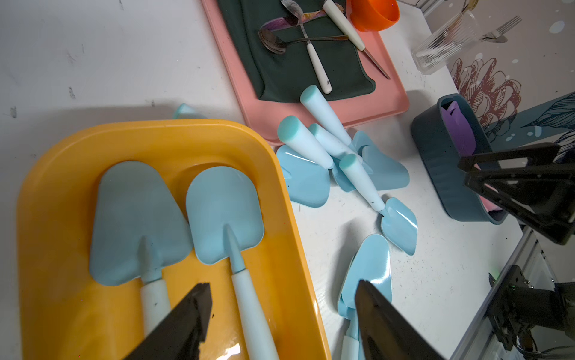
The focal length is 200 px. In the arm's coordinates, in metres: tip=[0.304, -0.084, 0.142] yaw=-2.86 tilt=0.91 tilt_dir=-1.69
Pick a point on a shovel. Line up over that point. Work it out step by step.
Shovel: pixel (140, 235)
Spot straight below the gripper: (230, 272)
Gap right in the image ~ -0.077 m
Gap up in the image ~ 0.029 m
Image right, in the arm's axes = (cos(yaw), sin(yaw)) = (cos(-2.86), sin(-2.86)) = (-0.961, -0.278)
Image up, in the arm's axes = (-sin(yaw), cos(yaw)) = (0.278, -0.961)
Move = gap right * image right + gap up * image up = -0.077 * (-0.961, -0.278) + 0.029 * (0.278, -0.961) = (0.082, -0.006) m
Goal = tip + move = (0.304, -0.084) + (0.082, -0.006) = (0.386, -0.090) m
Length of the move = sqrt(0.082**2 + (-0.006)**2) = 0.082 m
Lined up to begin with (within 0.02 m)? 0.082 >= 0.02, so no
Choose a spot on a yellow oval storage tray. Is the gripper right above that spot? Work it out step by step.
Yellow oval storage tray: pixel (81, 316)
Spot straight below the gripper: (230, 272)
Gap right in the image ~ -0.100 m
Gap up in the image ~ -0.022 m
Image right, in the arm's axes = (cos(yaw), sin(yaw)) = (cos(-2.86), sin(-2.86)) = (-0.961, -0.278)
Image up, in the arm's axes = (-sin(yaw), cos(yaw)) = (0.278, -0.961)
Move = gap right * image right + gap up * image up = -0.100 * (-0.961, -0.278) + (-0.022) * (0.278, -0.961) = (0.090, 0.049) m
Goal = tip + move = (0.304, -0.084) + (0.090, 0.049) = (0.394, -0.035) m
Length of the move = sqrt(0.090**2 + 0.049**2) = 0.102 m
Lined up (within 0.02 m)? 0.102 >= 0.02, so no
